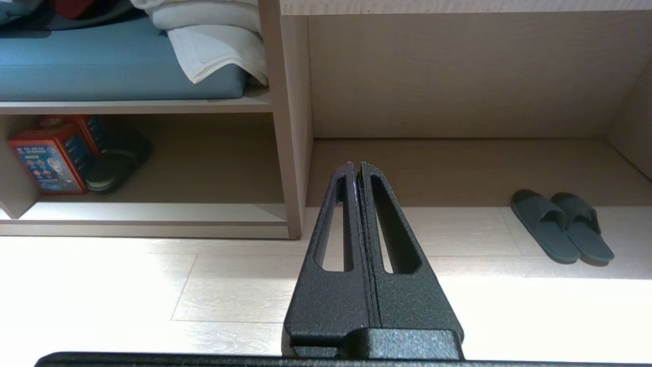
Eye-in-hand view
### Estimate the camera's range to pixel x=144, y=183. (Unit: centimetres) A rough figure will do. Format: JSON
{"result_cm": 104}

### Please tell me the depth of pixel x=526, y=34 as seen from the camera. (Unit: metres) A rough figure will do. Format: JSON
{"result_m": 1.06}

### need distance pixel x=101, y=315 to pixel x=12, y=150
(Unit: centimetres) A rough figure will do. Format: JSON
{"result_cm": 54}

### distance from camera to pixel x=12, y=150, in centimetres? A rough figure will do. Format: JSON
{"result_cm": 92}

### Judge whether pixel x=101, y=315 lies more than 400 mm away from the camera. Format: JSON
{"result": true}

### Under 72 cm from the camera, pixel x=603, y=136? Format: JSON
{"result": false}

